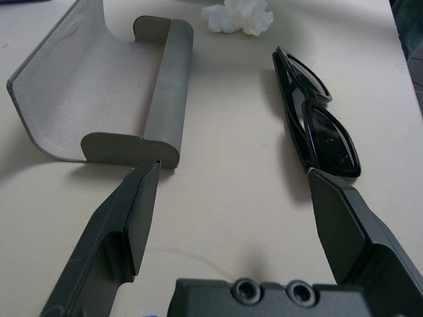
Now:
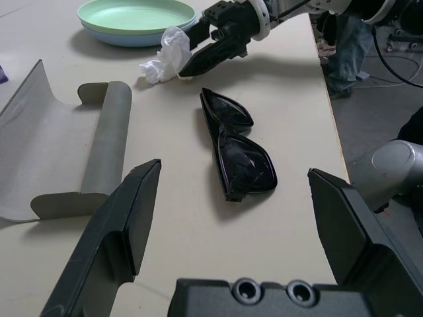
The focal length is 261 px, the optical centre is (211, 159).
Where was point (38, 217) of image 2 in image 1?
[84, 158]
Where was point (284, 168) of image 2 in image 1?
[365, 156]
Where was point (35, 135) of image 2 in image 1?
[84, 64]
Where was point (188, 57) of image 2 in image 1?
[261, 8]
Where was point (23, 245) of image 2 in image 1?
[66, 187]
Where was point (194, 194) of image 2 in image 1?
[263, 166]
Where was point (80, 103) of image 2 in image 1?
[133, 39]
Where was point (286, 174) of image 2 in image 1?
[367, 163]
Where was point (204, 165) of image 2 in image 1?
[275, 135]
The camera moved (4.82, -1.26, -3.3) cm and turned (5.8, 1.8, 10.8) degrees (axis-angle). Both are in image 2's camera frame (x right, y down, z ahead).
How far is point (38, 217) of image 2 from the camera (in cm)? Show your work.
Same point in image 1: (84, 158)
Lens distortion: small
Corrected for the turn = (84, 158) rotated by (-5.8, -1.8, -10.8) degrees = (77, 210)
Shift in x = 77 - 38 = 39 px
Pixels from centre = 77 - 211 = -134 px
Depth = (focal length * move right - pixels from centre * move ahead) / shift = (261 * 4.82 - (-134) * (-3.3)) / 39 = (1258.02 - 442.2) / 39 = 815.82 / 39 = 20.9 cm
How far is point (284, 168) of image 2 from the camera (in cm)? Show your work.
Same point in image 1: (365, 156)
Lens distortion: small
Corrected for the turn = (365, 156) rotated by (-5.8, -1.8, -10.8) degrees = (353, 155)
Shift in x = 353 - 284 = 69 px
Pixels from centre = 353 - 211 = 142 px
Depth = (focal length * move right - pixels from centre * move ahead) / shift = (261 * 4.82 - 142 * (-3.3)) / 69 = (1258.02 - (-468.6)) / 69 = 1726.62 / 69 = 25.0 cm
